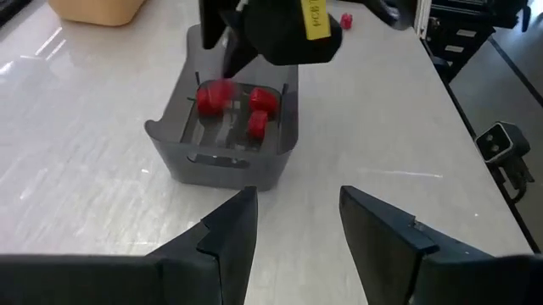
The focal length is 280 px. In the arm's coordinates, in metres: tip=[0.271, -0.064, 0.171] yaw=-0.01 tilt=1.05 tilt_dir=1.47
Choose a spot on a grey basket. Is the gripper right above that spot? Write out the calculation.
Grey basket: at (212, 156)
Where the gripper would land: (255, 300)
Gap right in the picture ≈ -0.050 m
Gap up in the picture ≈ 0.102 m
Picture right, in the arm's axes = (cos(yaw), sin(yaw)) = (cos(-0.01), sin(-0.01)) = (1.000, -0.010)
Picture up, in the arm's axes = (-sin(yaw), cos(yaw)) = (0.010, 1.000)
Move = gap right × picture right + gap up × picture up = -0.050 × (1.000, -0.010) + 0.102 × (0.010, 1.000) = (-0.049, 0.102) m
New position = tip + move = (0.271, -0.064) + (-0.049, 0.102) = (0.222, 0.038) m
Distance to move = √((-0.049)² + 0.102²) = 0.113 m
Lined up (within 0.02 m)? 0.113 ≥ 0.02, so no
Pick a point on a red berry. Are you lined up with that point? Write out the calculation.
Red berry: at (259, 115)
Where the gripper would land: (255, 300)
Gap right in the picture ≈ -0.007 m
Gap up in the picture ≈ 0.205 m
Picture right, in the arm's axes = (cos(yaw), sin(yaw)) = (cos(-0.01), sin(-0.01)) = (1.000, -0.010)
Picture up, in the arm's axes = (-sin(yaw), cos(yaw)) = (0.010, 1.000)
Move = gap right × picture right + gap up × picture up = -0.007 × (1.000, -0.010) + 0.205 × (0.010, 1.000) = (-0.005, 0.205) m
New position = tip + move = (0.271, -0.064) + (-0.005, 0.205) = (0.266, 0.141) m
Distance to move = √((-0.005)² + 0.205²) = 0.205 m
Lined up (within 0.02 m)? 0.205 ≥ 0.02, so no
